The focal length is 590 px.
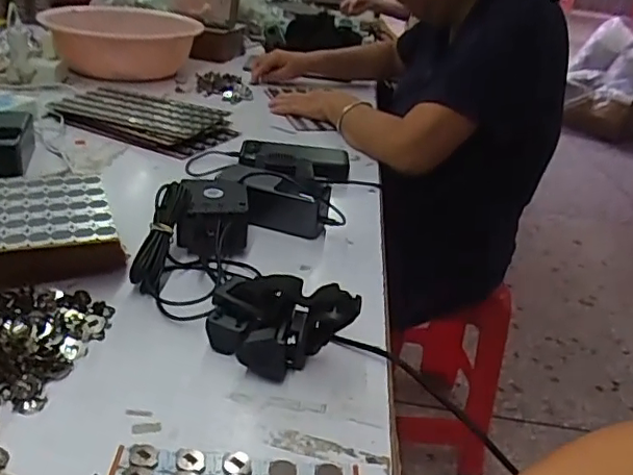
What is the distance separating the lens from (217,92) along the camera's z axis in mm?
1237

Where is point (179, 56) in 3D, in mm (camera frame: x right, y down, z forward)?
(-286, -377, 1234)

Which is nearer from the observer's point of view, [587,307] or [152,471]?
[152,471]

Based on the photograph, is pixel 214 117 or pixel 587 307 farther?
pixel 587 307

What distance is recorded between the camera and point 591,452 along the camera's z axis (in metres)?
0.333

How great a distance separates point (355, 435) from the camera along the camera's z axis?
424mm

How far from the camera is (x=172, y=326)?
1.685 ft

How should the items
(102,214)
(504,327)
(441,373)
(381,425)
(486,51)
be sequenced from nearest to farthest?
(381,425) < (102,214) < (486,51) < (504,327) < (441,373)

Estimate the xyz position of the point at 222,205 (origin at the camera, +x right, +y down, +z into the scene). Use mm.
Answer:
(-96, -32, 601)

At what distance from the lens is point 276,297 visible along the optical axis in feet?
1.522

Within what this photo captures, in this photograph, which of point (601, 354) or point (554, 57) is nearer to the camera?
point (554, 57)

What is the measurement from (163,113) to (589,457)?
869mm

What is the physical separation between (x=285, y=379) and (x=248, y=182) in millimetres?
274

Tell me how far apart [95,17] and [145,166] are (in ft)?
2.366

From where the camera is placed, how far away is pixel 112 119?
94.3 cm

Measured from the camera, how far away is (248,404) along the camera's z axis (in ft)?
1.439

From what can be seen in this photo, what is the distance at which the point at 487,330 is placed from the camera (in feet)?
3.995

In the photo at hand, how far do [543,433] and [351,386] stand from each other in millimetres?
1217

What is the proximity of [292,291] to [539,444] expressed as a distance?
123.7 cm

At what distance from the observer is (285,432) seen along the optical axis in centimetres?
41.9

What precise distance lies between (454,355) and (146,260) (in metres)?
1.233

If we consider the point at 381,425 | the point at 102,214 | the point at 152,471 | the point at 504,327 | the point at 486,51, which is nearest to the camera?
the point at 152,471

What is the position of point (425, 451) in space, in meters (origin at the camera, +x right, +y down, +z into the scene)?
(0.246, 0.486, 1.359)
